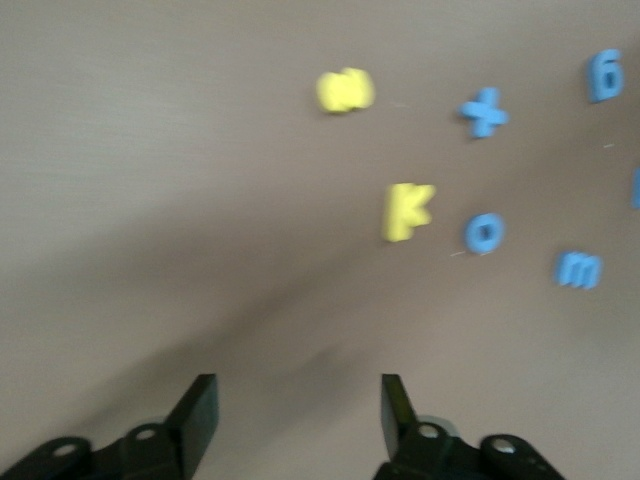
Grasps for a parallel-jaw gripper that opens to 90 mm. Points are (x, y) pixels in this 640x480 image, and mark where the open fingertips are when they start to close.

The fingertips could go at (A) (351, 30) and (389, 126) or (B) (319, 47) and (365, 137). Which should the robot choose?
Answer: B

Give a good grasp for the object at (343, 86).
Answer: [[328, 55], [357, 130]]

